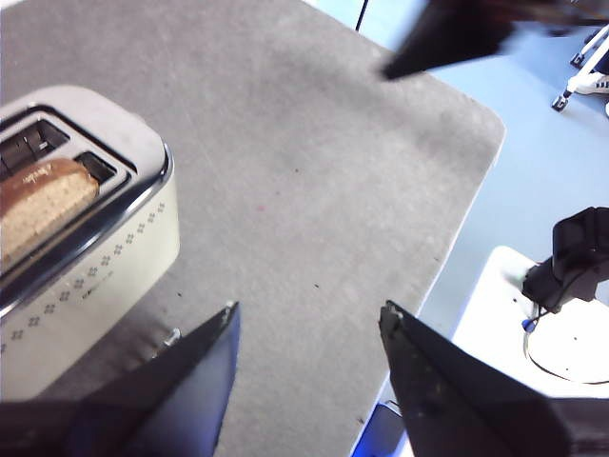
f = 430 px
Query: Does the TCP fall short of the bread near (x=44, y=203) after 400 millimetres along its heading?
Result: no
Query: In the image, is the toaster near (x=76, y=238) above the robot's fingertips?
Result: yes
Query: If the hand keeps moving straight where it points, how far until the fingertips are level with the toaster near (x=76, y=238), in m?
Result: about 0.190 metres
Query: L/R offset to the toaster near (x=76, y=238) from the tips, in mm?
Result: 177 millimetres to the left
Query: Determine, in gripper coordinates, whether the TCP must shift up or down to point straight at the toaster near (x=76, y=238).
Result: down
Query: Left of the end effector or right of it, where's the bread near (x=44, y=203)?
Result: left
